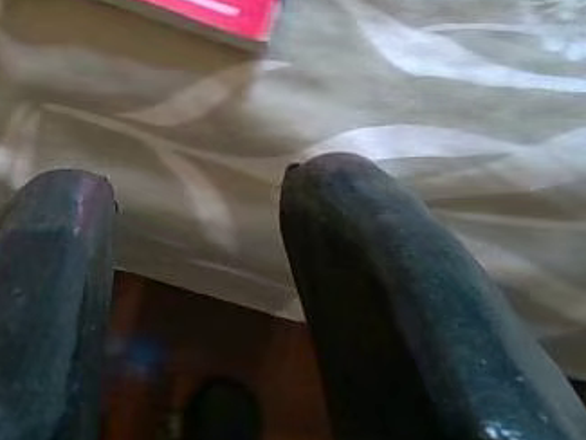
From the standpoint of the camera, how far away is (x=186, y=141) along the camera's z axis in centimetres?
25.4

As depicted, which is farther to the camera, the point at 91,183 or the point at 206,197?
the point at 206,197

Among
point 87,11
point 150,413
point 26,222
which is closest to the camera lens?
point 26,222

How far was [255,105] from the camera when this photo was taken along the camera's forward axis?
0.819 feet

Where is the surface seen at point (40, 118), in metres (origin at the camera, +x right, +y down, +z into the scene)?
(-0.091, -0.036, 0.249)

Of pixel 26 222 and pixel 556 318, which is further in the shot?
pixel 556 318

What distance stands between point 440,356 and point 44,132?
21.7 cm

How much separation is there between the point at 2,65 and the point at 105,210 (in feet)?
0.603

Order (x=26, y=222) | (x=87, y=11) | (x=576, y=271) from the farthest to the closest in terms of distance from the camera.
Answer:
1. (x=576, y=271)
2. (x=87, y=11)
3. (x=26, y=222)

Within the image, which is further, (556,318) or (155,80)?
(556,318)

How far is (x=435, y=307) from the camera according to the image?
2.66 inches

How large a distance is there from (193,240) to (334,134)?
0.072 m

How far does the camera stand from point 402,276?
0.071m

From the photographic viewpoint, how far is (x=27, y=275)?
0.065m

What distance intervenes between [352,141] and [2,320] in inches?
8.04

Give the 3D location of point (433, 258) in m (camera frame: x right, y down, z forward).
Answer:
(0.013, 0.004, 0.072)

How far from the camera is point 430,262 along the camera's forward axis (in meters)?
0.072

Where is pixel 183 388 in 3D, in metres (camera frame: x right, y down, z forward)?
(-0.098, 0.148, 0.643)

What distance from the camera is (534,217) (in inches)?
10.75

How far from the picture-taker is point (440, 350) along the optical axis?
0.065 m

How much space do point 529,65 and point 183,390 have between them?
46.7 centimetres

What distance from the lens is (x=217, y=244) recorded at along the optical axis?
0.930 feet

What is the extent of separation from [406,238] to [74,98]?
7.78 inches
